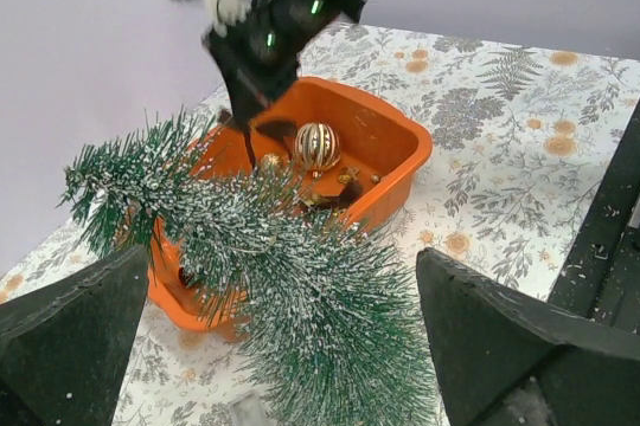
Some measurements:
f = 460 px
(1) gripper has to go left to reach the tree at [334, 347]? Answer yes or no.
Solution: no
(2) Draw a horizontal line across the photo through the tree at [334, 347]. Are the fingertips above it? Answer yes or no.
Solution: yes
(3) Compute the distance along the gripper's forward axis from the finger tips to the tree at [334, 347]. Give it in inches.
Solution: 0.6
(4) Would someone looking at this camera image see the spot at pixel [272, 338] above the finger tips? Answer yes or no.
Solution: no
